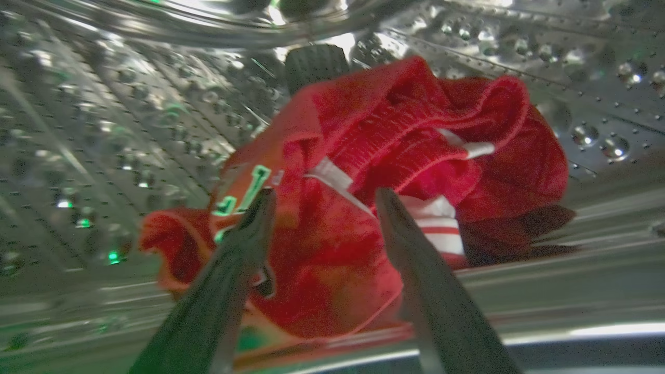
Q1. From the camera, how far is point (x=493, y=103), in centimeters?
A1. 17.0 cm

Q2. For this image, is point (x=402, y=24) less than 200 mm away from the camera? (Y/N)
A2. N

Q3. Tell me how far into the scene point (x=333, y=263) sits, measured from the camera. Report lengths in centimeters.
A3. 11.8 cm

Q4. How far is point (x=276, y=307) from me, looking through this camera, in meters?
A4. 0.105 m

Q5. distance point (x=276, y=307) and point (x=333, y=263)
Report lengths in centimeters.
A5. 3.0 cm

